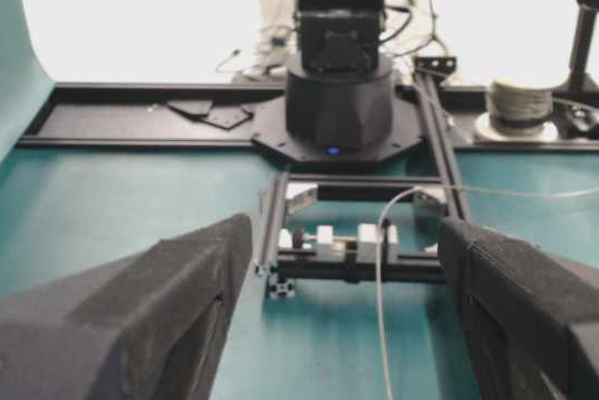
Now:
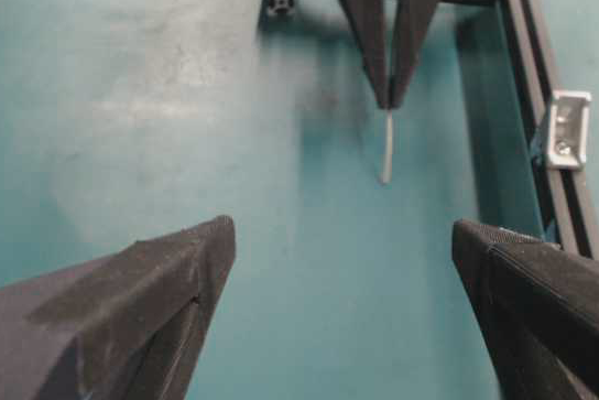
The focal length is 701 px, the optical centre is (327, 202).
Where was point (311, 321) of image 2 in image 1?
out of view
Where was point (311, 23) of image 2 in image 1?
[306, 303]
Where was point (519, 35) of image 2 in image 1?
hidden
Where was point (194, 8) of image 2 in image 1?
hidden
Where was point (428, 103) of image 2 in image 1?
[406, 369]
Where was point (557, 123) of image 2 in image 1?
hidden
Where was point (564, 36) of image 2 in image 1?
hidden
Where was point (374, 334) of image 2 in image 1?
out of view
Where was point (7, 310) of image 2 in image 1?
on the gripper
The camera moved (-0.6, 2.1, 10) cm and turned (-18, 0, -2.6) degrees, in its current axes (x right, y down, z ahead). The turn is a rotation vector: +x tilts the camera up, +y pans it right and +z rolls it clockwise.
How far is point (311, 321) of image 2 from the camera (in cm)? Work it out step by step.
Match in image 1: out of view, so can't triangulate
Depth ≈ 32.8 cm
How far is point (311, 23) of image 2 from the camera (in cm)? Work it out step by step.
Match in image 1: (306, 303)
Lens distortion: small
With the camera's turn undone = (306, 303) rotated by (18, 0, 2.6) degrees = (306, 80)
Parallax in y = 80 − 23 = 57 px
Pixels from centre = 80 − 202 = -122 px
Depth = (focal length × move down − pixels from centre × move ahead) ÷ parallax = (701 × 2.1 − (-122) × 10) ÷ 57 = (1472.1 − (-1220)) ÷ 57 = 2692.1 ÷ 57 = 47.2 cm
